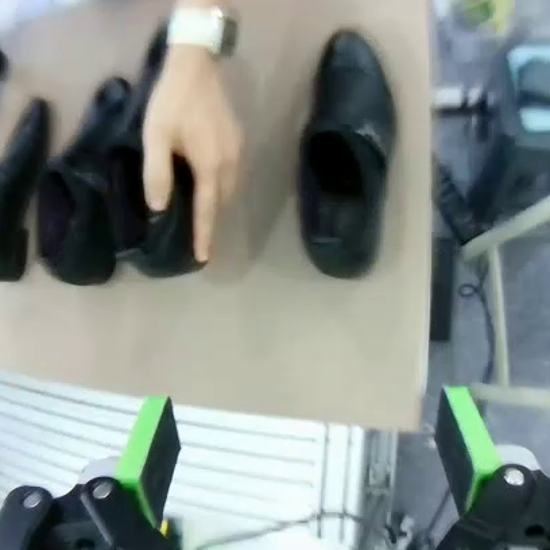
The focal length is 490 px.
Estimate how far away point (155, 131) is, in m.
0.389
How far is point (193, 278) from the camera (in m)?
0.541
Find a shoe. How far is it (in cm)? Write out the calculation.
Pixel: (348, 139)
Endpoints: (301, 147), (388, 161)
Size in the image = √((388 - 301)² + (161 - 147)²) = 88 px
Physical size ≈ 8.1 cm
Distance = focal length · physical size / size in the image = 490 · 8.1 / 88 = 45.1 cm
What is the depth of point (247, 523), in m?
0.612
